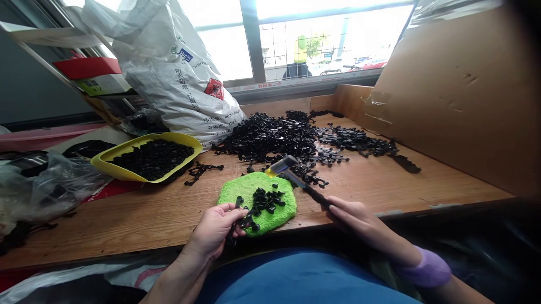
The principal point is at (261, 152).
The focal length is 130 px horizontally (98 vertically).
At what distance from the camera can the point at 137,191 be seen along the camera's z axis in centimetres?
42.4

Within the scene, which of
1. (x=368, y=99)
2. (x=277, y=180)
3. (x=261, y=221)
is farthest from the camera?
(x=368, y=99)

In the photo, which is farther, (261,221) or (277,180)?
(277,180)

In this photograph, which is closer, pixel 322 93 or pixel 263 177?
pixel 263 177

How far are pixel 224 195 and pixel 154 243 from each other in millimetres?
181

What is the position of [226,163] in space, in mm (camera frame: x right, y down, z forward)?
(-132, 53, 496)

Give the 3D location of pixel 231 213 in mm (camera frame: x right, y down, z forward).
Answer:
(-54, 142, 233)

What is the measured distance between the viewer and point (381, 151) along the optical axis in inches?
16.56

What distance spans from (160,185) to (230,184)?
267 mm

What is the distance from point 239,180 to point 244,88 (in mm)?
698

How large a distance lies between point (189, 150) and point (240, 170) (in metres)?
0.242

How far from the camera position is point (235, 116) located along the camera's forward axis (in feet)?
1.934

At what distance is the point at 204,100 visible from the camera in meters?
0.486

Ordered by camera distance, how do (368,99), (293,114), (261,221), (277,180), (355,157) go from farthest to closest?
(293,114), (368,99), (355,157), (277,180), (261,221)

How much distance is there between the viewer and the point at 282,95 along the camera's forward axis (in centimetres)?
85.1

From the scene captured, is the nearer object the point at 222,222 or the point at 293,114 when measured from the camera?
the point at 222,222

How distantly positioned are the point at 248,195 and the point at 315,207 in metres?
0.160

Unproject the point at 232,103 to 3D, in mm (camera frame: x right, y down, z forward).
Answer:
(-131, -286, 582)

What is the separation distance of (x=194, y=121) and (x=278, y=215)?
1.627 ft

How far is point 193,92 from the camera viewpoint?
0.470m

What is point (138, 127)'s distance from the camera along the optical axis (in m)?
0.678

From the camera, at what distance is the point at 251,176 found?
1.249 feet

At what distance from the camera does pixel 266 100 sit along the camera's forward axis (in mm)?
936
